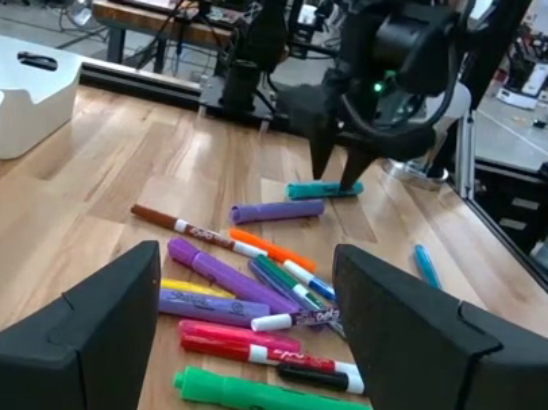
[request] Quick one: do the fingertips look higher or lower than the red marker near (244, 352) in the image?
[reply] Higher.
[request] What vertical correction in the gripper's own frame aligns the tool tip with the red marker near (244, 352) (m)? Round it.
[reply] Down 0.14 m.
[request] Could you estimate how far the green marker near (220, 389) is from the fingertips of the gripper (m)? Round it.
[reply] 0.18 m.
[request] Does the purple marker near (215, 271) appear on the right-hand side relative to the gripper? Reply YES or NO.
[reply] NO.
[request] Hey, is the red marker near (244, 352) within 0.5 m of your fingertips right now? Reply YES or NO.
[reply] YES.
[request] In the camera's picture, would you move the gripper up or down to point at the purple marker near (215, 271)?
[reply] Down.
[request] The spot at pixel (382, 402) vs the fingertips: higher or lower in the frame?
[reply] Lower.
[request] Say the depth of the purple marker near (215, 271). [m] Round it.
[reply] 0.36 m.
